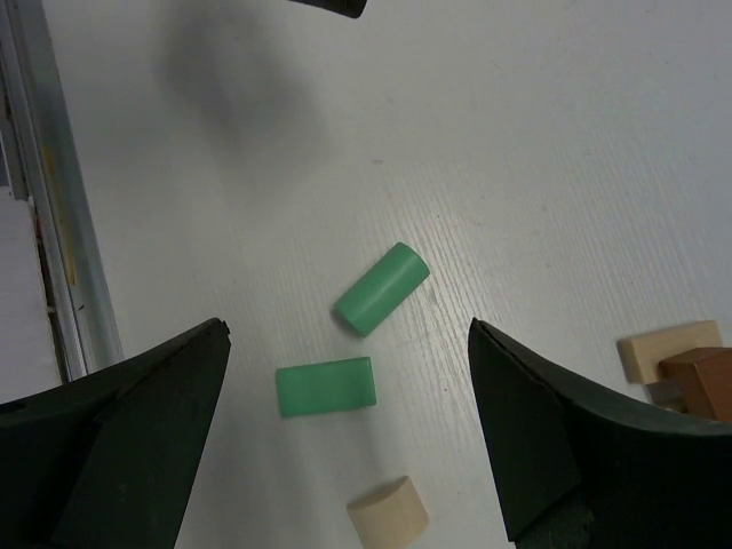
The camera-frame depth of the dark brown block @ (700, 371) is 25 centimetres.
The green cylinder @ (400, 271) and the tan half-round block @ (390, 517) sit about 15 centimetres from each other.
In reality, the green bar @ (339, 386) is 3 centimetres wide.
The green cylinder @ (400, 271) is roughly 3 centimetres across.
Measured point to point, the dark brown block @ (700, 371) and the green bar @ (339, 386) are 21 centimetres apart.
